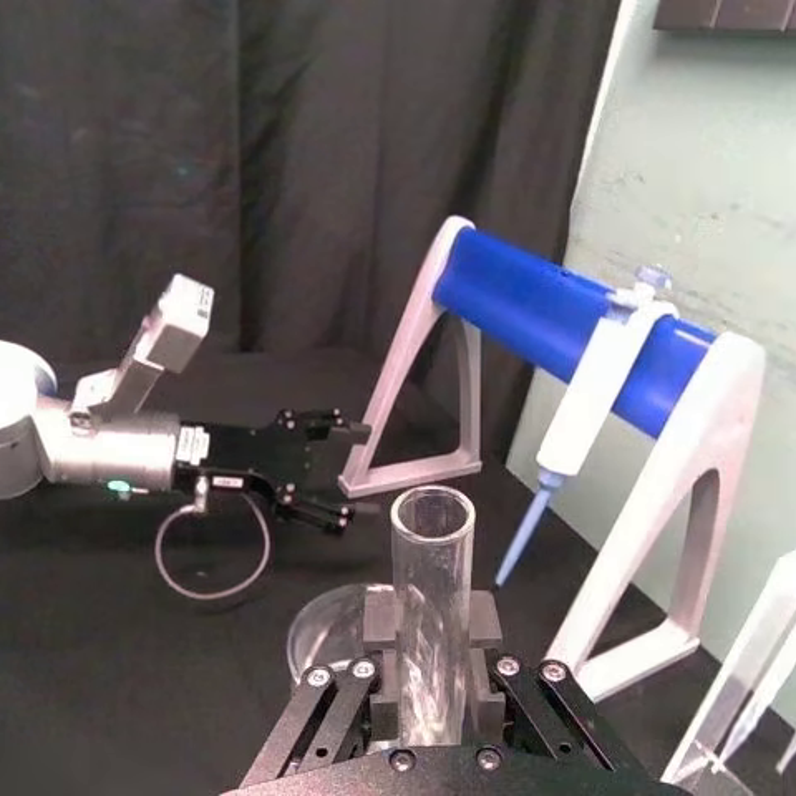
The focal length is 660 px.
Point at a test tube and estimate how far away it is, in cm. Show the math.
Position in the image: (431, 514)
Edge pixels: (397, 616), (468, 616)
Span in the image = 468 − 397 = 71 px
Real span ≈ 1.5 cm
Depth = focal length × real span / span in the image = 660 × 1.5 / 71 = 13.9 cm
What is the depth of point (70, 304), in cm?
81.0
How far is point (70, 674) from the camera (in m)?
0.430
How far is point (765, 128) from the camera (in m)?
0.723
